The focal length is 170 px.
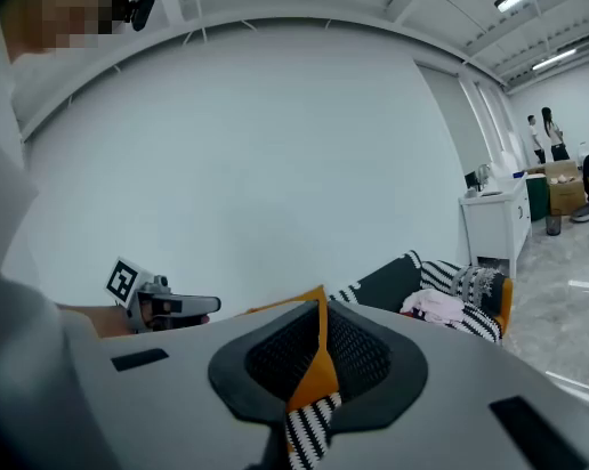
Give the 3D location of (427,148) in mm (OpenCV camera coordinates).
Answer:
(1103, -720, 1070)

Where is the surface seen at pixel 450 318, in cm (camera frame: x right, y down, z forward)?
(74.2, 44.4, 60.4)

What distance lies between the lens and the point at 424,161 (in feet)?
3.50

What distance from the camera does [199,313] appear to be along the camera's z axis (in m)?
0.24

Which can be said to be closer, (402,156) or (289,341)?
(289,341)

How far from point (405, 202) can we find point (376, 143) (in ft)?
1.57

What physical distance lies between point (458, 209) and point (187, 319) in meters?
1.90

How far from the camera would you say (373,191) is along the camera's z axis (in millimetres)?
1009

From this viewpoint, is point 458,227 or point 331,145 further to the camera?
point 458,227

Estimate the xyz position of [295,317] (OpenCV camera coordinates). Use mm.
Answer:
(-1, 45, 92)

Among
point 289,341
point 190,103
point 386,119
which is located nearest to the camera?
point 289,341

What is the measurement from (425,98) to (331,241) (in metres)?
1.70

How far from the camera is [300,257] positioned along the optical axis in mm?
954

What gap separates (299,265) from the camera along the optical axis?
3.129 feet

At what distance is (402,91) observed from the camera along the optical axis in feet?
3.35

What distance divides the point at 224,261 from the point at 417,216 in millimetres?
1307

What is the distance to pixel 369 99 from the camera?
981 millimetres

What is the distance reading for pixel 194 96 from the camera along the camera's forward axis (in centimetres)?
82.8

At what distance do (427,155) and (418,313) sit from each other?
122.3 centimetres

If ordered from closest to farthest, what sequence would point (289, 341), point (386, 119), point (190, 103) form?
point (289, 341), point (190, 103), point (386, 119)

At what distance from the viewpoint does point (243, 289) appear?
0.92 metres

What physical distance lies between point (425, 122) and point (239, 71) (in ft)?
5.14
